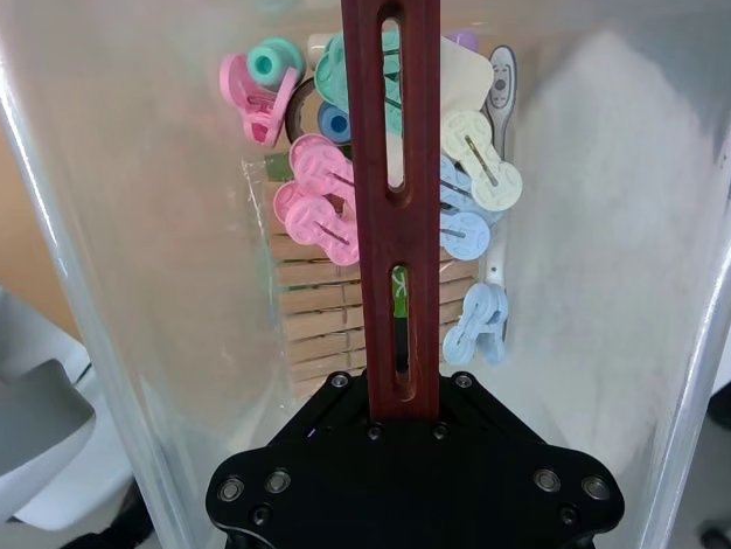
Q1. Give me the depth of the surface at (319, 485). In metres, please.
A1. The surface at (319, 485) sits about 0.109 metres away.

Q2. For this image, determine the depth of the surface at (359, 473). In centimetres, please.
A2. Looks like 11.2 centimetres.

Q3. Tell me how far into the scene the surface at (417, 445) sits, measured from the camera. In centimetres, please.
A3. Looks like 11.8 centimetres.

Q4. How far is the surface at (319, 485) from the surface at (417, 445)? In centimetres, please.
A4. Looks like 2.7 centimetres.

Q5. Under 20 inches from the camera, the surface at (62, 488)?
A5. No.

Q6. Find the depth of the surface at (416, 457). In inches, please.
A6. Roughly 4.5 inches.

